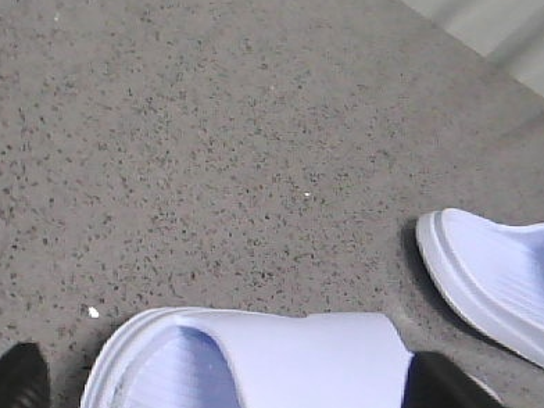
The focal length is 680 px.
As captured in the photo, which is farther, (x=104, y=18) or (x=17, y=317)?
(x=104, y=18)

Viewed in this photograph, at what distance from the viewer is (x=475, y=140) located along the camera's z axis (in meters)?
0.60

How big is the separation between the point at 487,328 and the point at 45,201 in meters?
0.26

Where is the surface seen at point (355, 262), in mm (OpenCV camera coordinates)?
(47, 33, 385)

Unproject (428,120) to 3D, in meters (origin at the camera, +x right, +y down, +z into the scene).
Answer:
(0.125, -0.067, 0.558)

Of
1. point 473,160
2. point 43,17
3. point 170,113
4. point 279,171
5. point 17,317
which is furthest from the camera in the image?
point 473,160

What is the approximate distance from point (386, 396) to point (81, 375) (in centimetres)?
11.1

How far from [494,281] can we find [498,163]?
0.20m

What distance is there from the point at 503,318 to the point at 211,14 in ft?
0.83

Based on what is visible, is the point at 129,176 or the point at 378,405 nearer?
the point at 378,405

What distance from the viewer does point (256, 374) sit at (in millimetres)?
232

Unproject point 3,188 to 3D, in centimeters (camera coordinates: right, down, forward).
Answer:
(-10.3, -0.6, 25.9)

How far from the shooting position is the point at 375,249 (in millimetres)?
405

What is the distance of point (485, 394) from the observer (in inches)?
3.93

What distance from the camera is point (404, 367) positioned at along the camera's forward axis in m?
0.27

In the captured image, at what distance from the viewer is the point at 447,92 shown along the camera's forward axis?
0.62m

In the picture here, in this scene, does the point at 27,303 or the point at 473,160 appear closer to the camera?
the point at 27,303

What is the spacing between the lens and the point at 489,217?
21.06 inches

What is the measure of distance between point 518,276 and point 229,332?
29.4cm

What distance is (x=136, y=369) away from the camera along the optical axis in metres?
0.22

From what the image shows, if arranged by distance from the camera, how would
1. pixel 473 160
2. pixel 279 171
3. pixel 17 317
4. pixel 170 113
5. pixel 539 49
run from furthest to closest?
pixel 539 49 > pixel 473 160 > pixel 279 171 > pixel 170 113 > pixel 17 317

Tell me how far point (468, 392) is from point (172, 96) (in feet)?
0.93

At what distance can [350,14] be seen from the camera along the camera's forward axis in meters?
0.57
